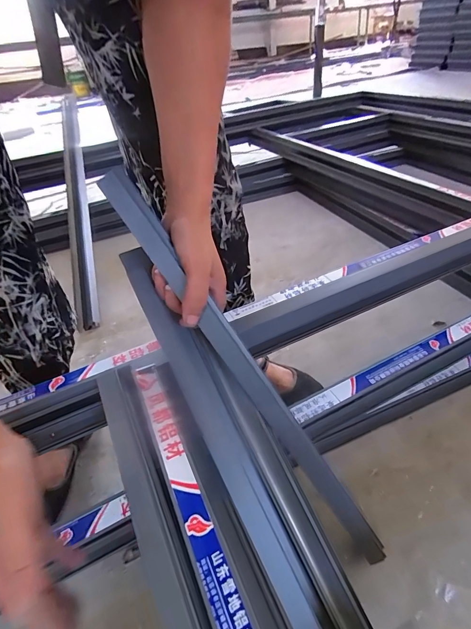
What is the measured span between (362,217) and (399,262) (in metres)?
0.300

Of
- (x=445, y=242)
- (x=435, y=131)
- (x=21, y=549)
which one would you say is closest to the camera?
(x=21, y=549)

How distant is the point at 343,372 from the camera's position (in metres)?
0.686

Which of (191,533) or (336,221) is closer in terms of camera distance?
(191,533)

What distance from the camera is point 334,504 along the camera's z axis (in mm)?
413

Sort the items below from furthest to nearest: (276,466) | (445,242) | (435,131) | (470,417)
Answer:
(435,131)
(445,242)
(470,417)
(276,466)

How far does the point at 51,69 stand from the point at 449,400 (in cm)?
76.7

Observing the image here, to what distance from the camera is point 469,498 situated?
477 millimetres

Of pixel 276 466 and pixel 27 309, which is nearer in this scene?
pixel 276 466

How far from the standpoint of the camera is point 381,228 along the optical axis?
1.123 meters

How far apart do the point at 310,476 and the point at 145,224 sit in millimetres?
347

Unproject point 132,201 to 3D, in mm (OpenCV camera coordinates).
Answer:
(-100, -109, 342)

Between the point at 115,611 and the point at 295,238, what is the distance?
1.124m

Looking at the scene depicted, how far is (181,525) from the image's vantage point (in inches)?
10.72

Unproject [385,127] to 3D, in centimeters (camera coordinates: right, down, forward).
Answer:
(79.4, -97.8, 177.6)

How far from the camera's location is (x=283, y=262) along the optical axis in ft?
3.846

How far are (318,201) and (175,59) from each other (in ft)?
3.726

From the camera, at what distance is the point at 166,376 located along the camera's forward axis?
0.399 m

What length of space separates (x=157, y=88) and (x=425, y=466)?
0.632 meters

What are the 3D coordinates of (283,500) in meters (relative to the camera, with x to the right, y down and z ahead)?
(0.055, 0.213, 0.372)

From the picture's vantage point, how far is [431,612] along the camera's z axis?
0.387 m

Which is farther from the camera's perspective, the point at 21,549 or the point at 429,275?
the point at 429,275

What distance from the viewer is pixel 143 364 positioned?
1.377 feet
